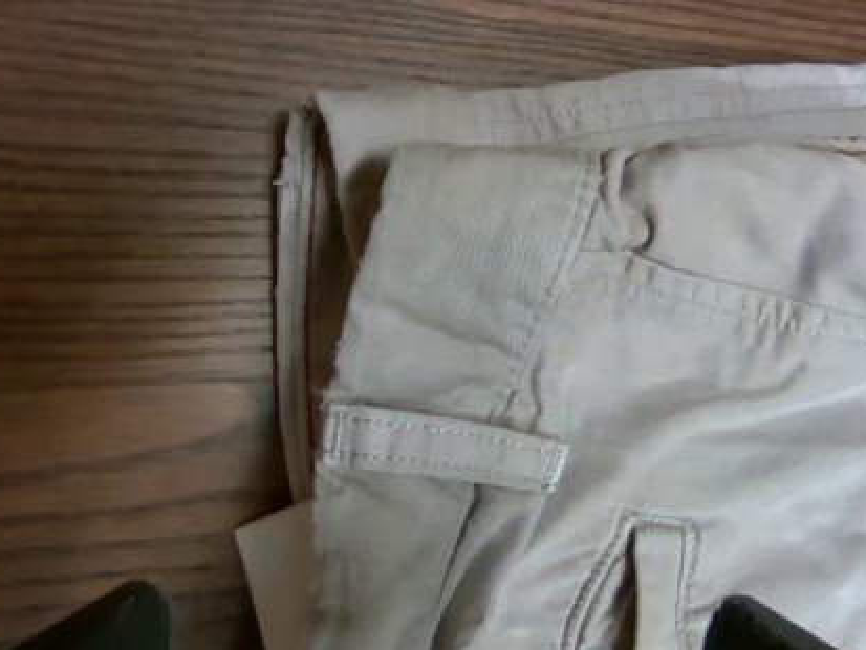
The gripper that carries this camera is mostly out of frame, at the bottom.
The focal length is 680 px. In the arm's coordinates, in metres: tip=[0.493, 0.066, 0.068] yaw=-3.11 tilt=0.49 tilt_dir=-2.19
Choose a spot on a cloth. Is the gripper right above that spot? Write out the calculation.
Cloth: at (726, 342)
Where the gripper would land: (379, 541)
Offset right in the image ≈ 0.107 m
Offset up in the image ≈ 0.039 m
Image right, in the arm's axes = (cos(yaw), sin(yaw)) = (cos(-3.11), sin(-3.11)) = (-1.000, -0.032)
Image up, in the arm's axes = (-sin(yaw), cos(yaw)) = (0.032, -1.000)
Move = offset right × image right + offset up × image up = 0.107 × (-1.000, -0.032) + 0.039 × (0.032, -1.000) = (-0.106, -0.042) m
Goal = tip + move = (0.493, 0.066) + (-0.106, -0.042) = (0.387, 0.024) m
Distance to move = √((-0.106)² + (-0.042)²) = 0.114 m
Lined up (within 0.02 m)? 0.114 ≥ 0.02, so no
